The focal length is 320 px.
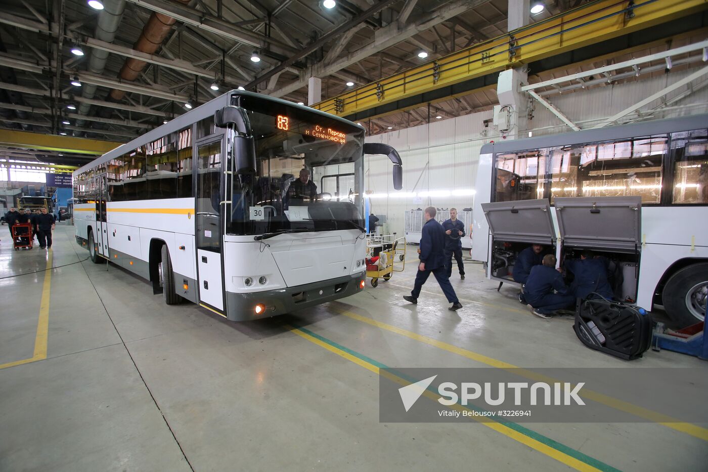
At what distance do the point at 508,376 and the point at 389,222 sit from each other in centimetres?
1572

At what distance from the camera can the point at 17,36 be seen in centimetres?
1134

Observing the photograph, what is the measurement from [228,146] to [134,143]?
14.8 feet

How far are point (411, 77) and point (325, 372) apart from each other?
10.8 metres

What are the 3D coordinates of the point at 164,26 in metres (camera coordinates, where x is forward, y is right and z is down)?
(9.75, -5.81, -6.41)

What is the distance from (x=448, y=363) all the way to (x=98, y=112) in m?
26.1

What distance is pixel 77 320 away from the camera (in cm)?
518

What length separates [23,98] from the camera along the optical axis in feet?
61.4

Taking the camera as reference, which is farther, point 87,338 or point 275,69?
point 275,69

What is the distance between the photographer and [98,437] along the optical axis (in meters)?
2.53

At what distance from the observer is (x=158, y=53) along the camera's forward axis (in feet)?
42.5

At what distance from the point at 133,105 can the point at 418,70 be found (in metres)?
15.6

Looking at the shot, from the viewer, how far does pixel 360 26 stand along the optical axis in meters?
11.4

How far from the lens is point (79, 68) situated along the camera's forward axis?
13227mm

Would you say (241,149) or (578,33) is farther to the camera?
(578,33)

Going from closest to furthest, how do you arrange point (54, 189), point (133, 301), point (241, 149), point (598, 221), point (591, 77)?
1. point (241, 149)
2. point (598, 221)
3. point (133, 301)
4. point (591, 77)
5. point (54, 189)

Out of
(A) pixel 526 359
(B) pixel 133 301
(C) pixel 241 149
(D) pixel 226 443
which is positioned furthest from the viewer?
(B) pixel 133 301

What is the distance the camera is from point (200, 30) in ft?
39.5

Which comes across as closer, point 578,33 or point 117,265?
point 578,33

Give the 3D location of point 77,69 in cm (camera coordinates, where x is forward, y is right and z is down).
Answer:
(1275, -1109, -666)

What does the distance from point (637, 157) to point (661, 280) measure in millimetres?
2083

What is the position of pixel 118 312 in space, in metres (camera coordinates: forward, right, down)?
(5.64, -4.18, 1.35)

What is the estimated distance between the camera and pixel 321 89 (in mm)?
16141
